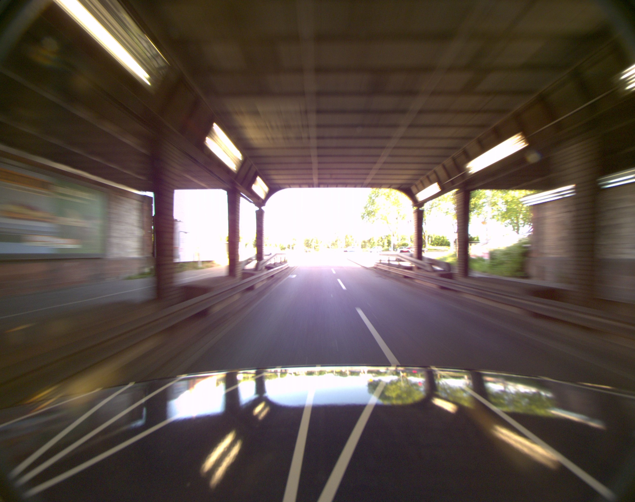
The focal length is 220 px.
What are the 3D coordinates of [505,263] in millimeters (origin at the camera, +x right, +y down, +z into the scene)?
(10835, 596, 12941)

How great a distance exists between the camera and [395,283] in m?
11.4

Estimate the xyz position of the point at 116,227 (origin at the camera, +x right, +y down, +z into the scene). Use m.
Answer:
(-9.02, -1.17, 9.93)

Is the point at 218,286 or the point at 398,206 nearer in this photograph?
the point at 218,286

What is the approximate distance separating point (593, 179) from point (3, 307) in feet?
44.8

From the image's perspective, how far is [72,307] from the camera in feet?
20.0

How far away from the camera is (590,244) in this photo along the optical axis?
3.86m

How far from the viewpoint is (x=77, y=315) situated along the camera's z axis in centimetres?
525

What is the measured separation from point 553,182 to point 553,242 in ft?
10.8

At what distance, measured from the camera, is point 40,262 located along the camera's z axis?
706cm

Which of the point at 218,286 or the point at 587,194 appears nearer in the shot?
the point at 587,194

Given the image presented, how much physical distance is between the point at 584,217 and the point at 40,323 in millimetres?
10776

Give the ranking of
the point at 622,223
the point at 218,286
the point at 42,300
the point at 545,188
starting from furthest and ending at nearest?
1. the point at 545,188
2. the point at 622,223
3. the point at 42,300
4. the point at 218,286

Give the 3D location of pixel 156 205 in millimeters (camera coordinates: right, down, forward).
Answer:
(-2835, -831, 3889)

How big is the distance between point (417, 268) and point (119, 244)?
13550 millimetres

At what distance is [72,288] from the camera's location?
805 centimetres

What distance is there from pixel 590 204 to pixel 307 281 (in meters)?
10.1

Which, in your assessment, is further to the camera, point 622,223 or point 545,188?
point 545,188

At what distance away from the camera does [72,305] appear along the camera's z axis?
6.20 meters

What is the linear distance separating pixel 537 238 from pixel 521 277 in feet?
6.82

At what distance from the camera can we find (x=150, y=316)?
327 centimetres

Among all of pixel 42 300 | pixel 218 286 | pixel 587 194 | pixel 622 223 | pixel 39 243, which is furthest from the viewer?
pixel 622 223

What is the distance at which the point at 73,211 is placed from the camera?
8.05 metres
